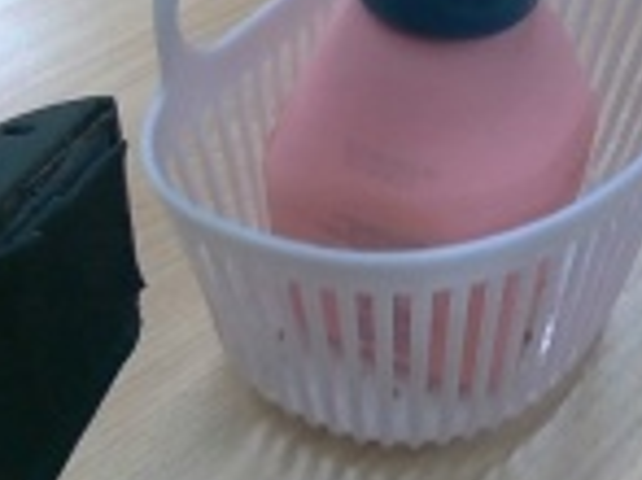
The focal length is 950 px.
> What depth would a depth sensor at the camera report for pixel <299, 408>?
0.245 metres
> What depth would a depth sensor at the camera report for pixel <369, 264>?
0.175 metres
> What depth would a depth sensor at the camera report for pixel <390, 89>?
0.187 metres
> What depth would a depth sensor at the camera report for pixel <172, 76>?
0.198 metres
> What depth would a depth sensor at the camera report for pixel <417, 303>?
0.185 metres
